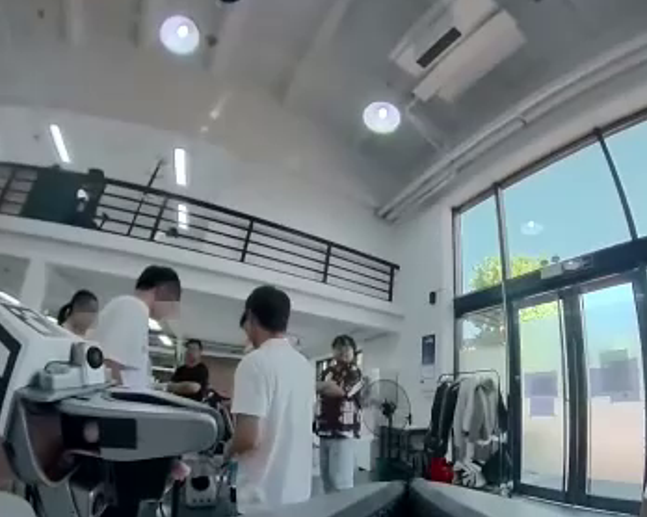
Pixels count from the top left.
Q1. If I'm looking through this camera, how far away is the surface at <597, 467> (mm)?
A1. 1382 millimetres

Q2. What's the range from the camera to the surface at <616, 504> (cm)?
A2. 100.5 centimetres

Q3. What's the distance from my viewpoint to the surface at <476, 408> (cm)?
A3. 256.2 centimetres

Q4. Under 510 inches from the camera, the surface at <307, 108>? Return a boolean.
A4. True

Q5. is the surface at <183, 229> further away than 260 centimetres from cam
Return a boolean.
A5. True

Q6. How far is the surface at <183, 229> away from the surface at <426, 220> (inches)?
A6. 164.5 inches

